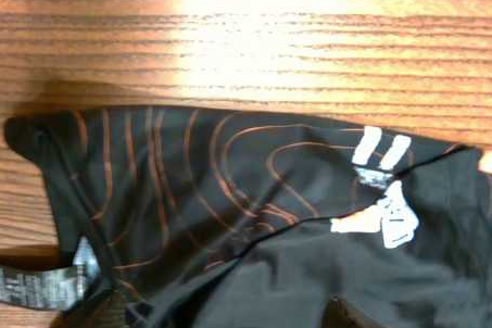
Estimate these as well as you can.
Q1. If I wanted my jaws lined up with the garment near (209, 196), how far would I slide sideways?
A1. left 0.008 meters

